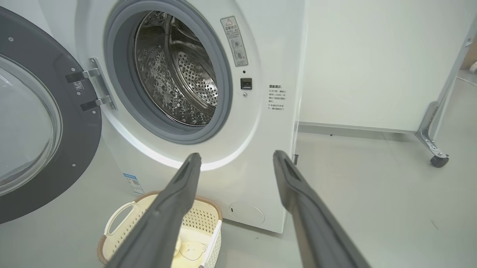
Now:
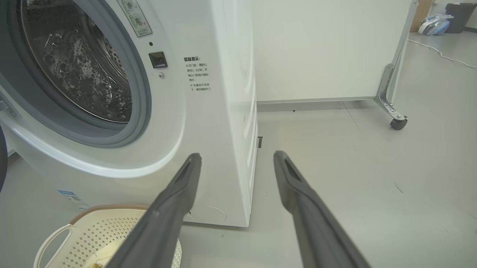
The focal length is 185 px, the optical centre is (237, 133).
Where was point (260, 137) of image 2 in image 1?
[296, 155]
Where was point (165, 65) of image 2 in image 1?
[250, 88]
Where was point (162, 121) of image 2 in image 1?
[233, 128]
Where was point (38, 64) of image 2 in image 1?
[137, 71]
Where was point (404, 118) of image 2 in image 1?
[446, 156]
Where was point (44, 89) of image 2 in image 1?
[138, 90]
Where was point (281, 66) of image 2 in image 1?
[324, 92]
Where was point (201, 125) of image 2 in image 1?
[267, 136]
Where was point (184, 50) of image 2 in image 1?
[271, 80]
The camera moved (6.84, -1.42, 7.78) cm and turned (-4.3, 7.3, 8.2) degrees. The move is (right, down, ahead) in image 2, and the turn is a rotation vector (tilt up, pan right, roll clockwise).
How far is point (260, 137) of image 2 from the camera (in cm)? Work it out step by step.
In image 1: (296, 155)
Lens distortion: small
With the camera's turn undone = (296, 155) rotated by (4.3, -7.3, -8.2) degrees = (272, 134)
Shift in x = 272 − 260 = 12 px
Pixels from centre = 272 − 237 = 35 px
Depth = (focal length × move right − pixels from centre × move ahead) ÷ shift = (185 × 6.84 − 35 × 7.78) ÷ 12 = (1265.4 − 272.3) ÷ 12 = 993.1 ÷ 12 = 82.8 cm
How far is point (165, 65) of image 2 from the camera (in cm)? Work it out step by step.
In image 1: (250, 88)
Lens distortion: small
With the camera's turn undone = (250, 88) rotated by (4.3, -7.3, -8.2) degrees = (219, 73)
Shift in x = 219 − 165 = 54 px
Pixels from centre = 219 − 237 = -18 px
Depth = (focal length × move right − pixels from centre × move ahead) ÷ shift = (185 × 6.84 − (-18) × 7.78) ÷ 54 = (1265.4 − (-140.04)) ÷ 54 = 1405.44 ÷ 54 = 26.0 cm
